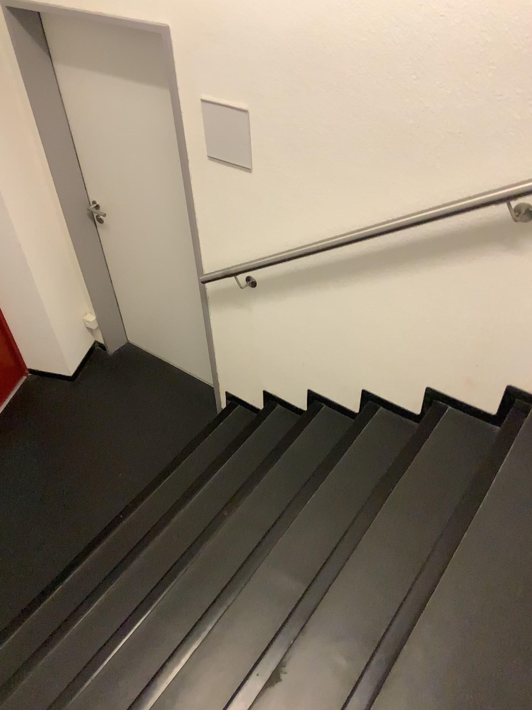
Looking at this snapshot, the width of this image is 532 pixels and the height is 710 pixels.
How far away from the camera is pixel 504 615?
1513 mm

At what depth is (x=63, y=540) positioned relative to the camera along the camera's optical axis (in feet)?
9.18

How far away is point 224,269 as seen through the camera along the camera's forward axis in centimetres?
260

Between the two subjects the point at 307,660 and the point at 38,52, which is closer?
the point at 307,660

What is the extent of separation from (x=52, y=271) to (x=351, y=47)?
2155 millimetres

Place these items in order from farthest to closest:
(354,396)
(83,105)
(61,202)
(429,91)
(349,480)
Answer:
(61,202)
(83,105)
(354,396)
(349,480)
(429,91)

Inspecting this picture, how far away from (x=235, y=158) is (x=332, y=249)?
50 centimetres

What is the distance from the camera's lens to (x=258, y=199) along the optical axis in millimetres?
2248

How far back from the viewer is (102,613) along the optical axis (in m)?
2.17

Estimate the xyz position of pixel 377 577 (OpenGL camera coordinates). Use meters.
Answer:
(0.34, -0.69, -1.77)

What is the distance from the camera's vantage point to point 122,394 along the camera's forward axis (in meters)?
3.55

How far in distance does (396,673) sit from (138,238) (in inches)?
94.3

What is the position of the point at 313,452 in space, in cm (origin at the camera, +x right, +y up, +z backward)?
(21, -45, -251)

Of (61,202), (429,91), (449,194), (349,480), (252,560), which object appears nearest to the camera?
(429,91)

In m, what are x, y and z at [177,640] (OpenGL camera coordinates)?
(-0.28, -0.94, -1.89)

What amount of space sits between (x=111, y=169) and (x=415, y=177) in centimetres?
172

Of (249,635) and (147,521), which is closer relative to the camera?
(249,635)

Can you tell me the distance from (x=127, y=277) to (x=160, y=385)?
68cm

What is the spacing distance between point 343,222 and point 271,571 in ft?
4.00

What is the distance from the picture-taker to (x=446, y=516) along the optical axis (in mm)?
1789

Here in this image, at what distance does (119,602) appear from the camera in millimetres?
2191

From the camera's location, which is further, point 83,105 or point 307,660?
point 83,105

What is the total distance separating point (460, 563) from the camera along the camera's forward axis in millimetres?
1628
